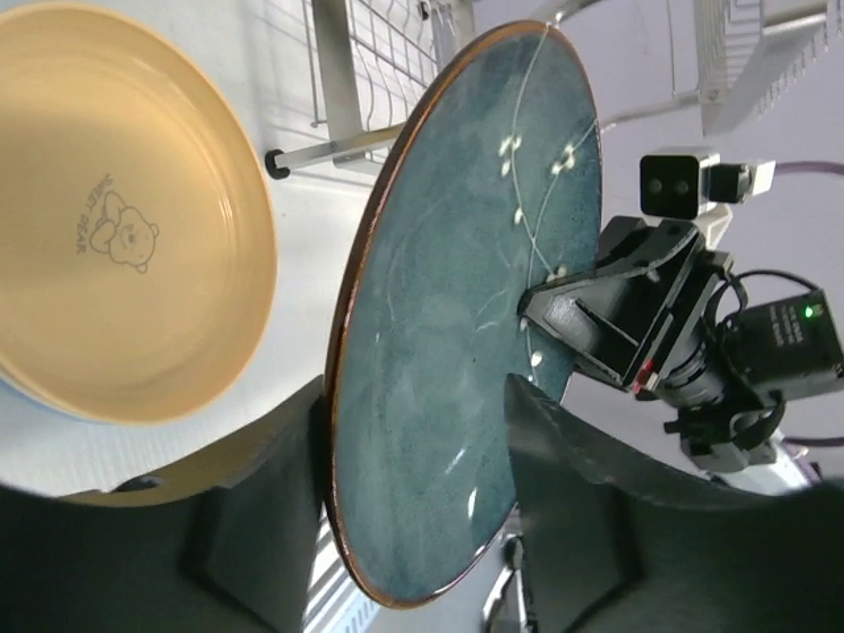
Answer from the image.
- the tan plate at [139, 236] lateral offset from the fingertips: left by 15.2 centimeters
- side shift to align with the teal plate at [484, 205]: right by 2.4 centimeters
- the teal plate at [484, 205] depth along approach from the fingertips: 7.8 centimeters
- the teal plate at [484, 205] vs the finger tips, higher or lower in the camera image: higher
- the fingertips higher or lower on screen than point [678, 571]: higher
